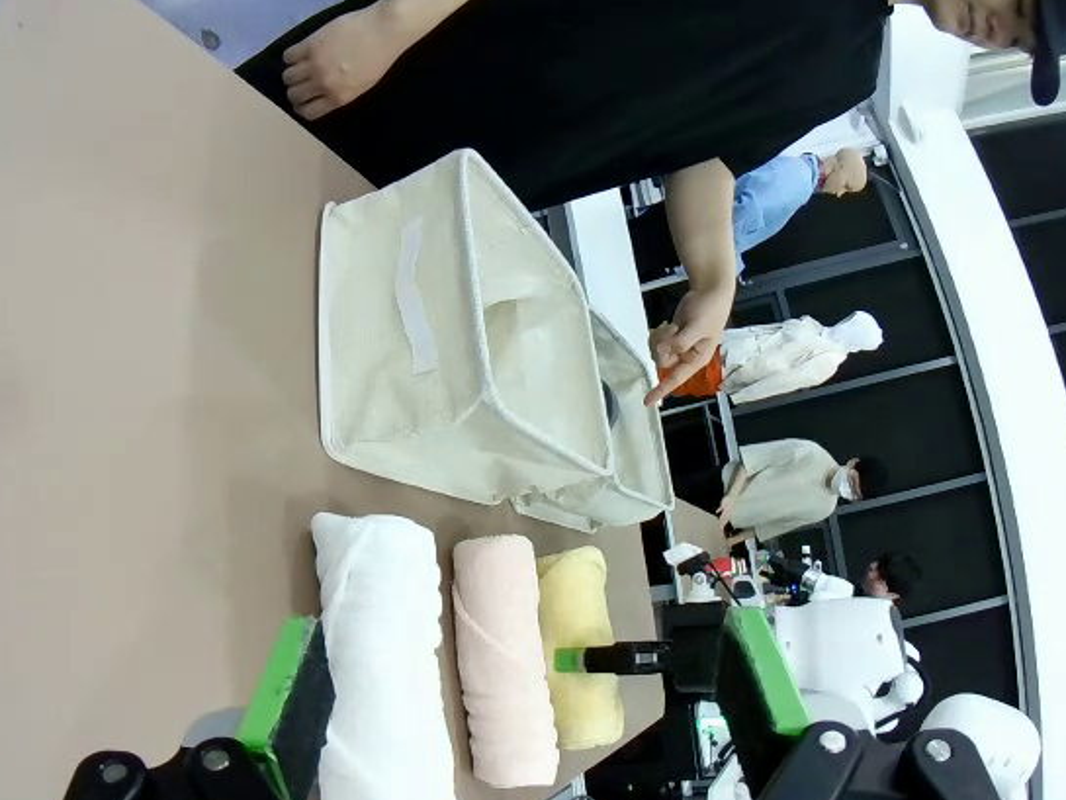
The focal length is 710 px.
<question>Do you have the tan table in sight?</question>
<answer>Yes</answer>
<question>Point to the pale yellow rolled towel. Write "missing" for anything that's not in the picture.</question>
<answer><579, 609></answer>
<question>Give the pixel coordinates of a white rolled terry towel. Write "missing" for anything that's not in the picture.</question>
<answer><378, 687></answer>
